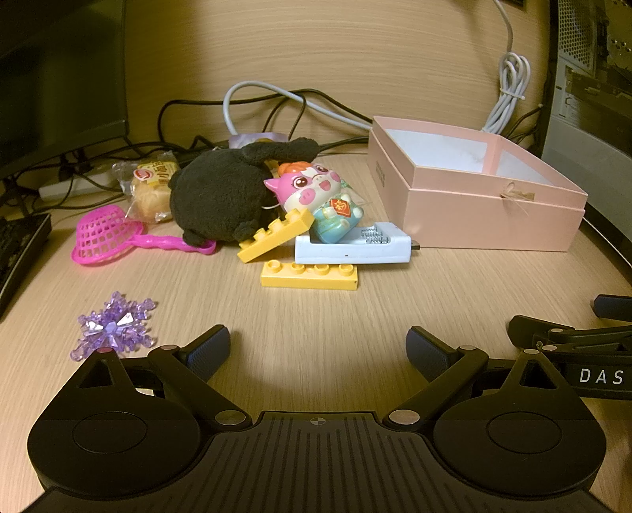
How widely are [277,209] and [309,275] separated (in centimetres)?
5.1

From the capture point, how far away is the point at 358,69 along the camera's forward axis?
1.110 feet

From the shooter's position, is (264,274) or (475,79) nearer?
(264,274)

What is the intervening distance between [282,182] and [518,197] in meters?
0.188

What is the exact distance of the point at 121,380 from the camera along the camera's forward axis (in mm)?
66

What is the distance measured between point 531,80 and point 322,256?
461mm

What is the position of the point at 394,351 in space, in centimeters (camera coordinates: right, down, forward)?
(4.2, 5.0, 15.6)

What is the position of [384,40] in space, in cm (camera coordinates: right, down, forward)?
(8.8, -29.6, 31.3)

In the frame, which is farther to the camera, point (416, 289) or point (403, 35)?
point (403, 35)

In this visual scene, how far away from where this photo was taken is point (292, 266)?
7.56 inches

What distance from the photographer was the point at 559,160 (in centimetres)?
28.9

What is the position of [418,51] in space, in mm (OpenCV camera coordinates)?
(139, -290, 321)

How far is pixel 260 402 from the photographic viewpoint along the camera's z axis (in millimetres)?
130

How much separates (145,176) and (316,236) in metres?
0.181

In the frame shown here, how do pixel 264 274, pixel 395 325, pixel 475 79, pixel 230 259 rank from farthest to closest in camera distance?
pixel 475 79, pixel 230 259, pixel 264 274, pixel 395 325

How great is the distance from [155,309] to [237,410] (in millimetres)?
142

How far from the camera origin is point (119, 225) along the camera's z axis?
0.225 meters

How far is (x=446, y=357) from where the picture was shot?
99 mm

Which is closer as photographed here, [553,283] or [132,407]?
[132,407]

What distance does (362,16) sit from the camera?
0.291m

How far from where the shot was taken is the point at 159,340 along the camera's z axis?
0.510 ft

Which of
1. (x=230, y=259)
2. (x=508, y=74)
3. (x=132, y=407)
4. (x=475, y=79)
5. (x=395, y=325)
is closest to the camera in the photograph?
(x=132, y=407)

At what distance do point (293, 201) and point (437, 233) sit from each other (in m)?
0.119
